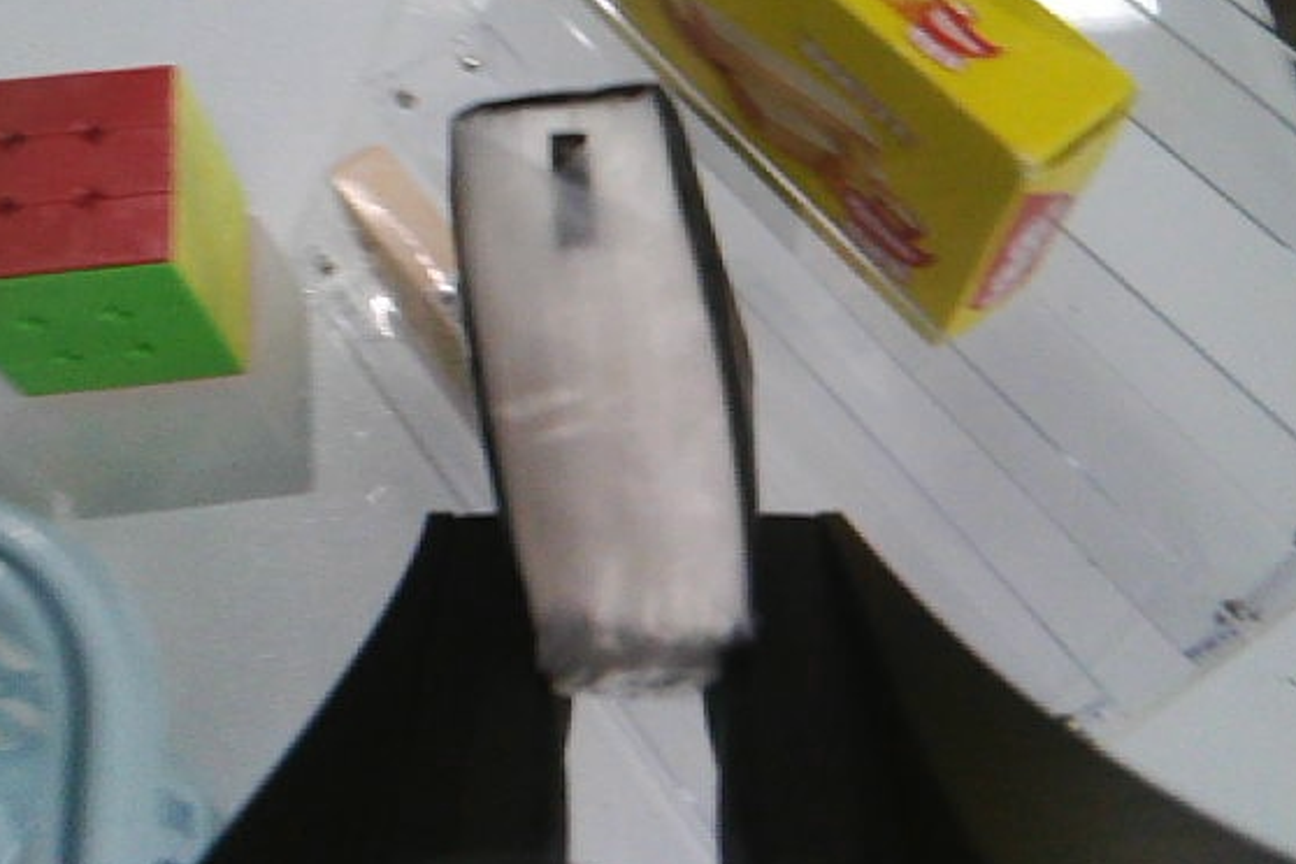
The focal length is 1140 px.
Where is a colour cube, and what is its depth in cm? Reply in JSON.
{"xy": [82, 238], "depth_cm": 39.6}
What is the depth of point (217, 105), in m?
0.54
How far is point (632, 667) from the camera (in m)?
0.09
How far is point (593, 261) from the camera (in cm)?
9.3
